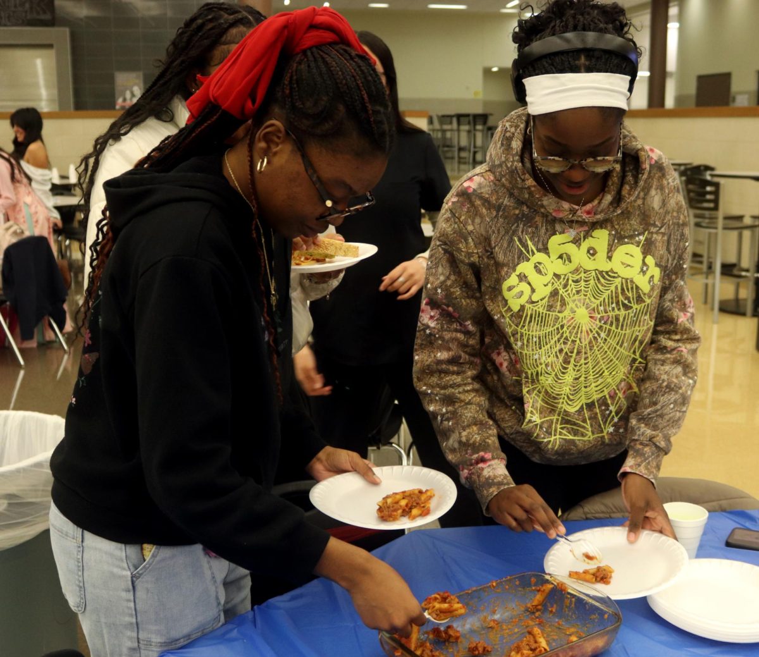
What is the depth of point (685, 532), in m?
1.325
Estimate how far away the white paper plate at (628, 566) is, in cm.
127.1
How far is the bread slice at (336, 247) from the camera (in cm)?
189.4
